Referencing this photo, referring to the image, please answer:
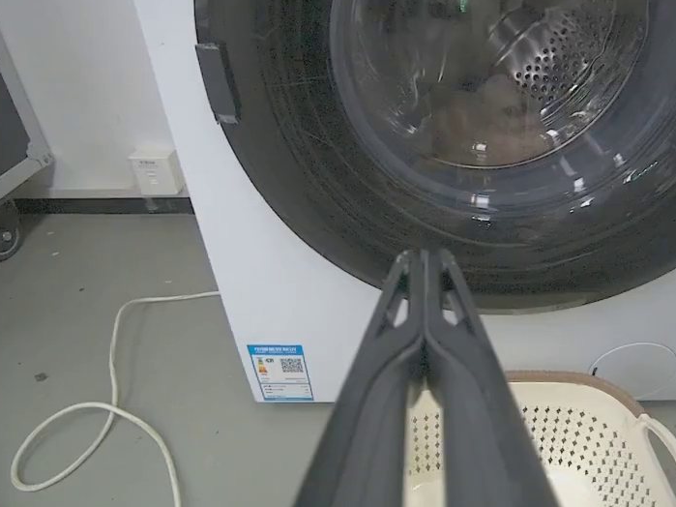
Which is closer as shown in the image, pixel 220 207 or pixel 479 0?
pixel 479 0

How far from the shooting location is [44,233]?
4.061ft

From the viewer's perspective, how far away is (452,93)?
437 mm

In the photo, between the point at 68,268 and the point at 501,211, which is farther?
the point at 68,268

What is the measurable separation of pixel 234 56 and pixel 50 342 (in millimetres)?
733

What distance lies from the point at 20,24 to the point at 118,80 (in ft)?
0.663

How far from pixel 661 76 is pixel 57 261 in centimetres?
116.7

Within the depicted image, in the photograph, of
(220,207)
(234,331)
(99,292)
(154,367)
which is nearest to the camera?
(220,207)

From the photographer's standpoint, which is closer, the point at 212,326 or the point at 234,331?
the point at 234,331

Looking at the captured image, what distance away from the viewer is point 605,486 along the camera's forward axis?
0.500 meters

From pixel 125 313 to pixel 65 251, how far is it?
0.324m

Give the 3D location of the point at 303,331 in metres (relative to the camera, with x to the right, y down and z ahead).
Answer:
(-0.039, 0.094, 0.590)

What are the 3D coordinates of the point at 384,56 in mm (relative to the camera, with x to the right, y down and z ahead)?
(41, -178, 420)

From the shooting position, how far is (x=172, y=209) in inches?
48.27

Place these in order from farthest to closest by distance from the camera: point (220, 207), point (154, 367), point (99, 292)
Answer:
point (99, 292)
point (154, 367)
point (220, 207)

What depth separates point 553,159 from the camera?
44.9cm

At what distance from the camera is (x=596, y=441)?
19.92 inches

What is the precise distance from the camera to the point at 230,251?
0.534 meters

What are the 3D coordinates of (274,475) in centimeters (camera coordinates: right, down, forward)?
(-7.8, 28.1, 63.2)

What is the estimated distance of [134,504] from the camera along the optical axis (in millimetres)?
635

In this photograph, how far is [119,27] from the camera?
3.258 feet

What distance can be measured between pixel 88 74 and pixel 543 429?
1.093m

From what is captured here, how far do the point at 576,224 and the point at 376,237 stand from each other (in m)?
0.191
